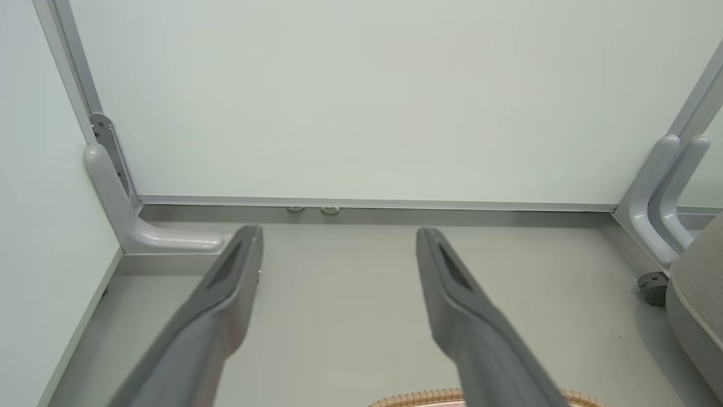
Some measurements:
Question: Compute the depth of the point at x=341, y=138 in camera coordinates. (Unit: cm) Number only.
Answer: 63.3

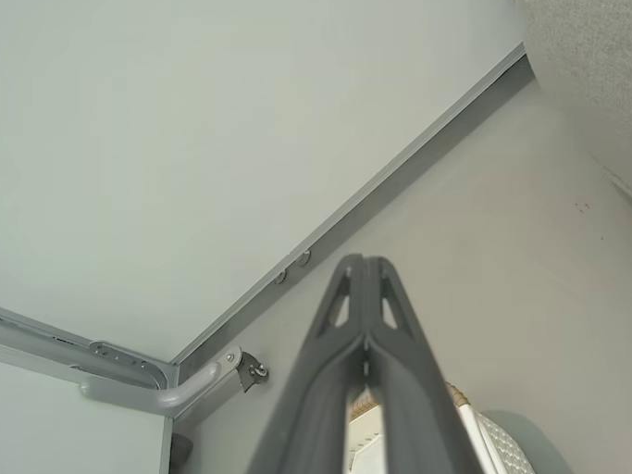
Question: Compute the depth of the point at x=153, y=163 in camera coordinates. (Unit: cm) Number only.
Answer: 69.3

